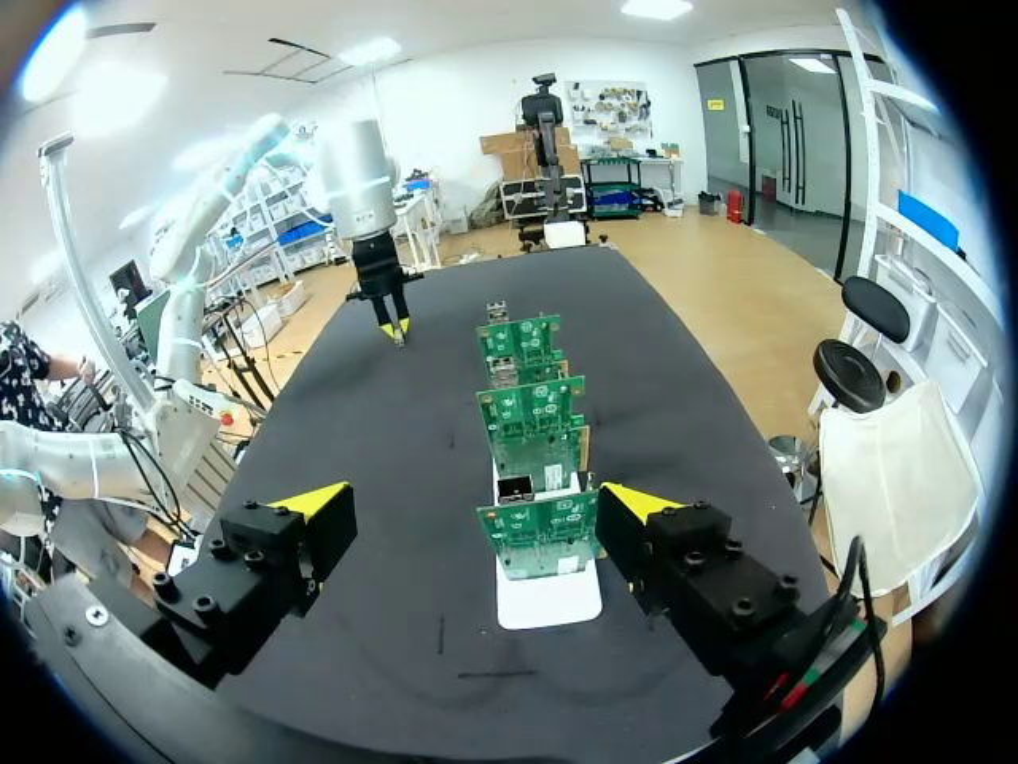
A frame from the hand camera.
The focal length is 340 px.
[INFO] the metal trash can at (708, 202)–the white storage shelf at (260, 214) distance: 600.9 centimetres
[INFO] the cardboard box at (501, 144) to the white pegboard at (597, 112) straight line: 140.4 centimetres
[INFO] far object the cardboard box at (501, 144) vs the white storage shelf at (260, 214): the white storage shelf
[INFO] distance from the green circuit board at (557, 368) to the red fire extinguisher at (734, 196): 449.0 centimetres
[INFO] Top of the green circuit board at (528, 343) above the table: 14.5 centimetres
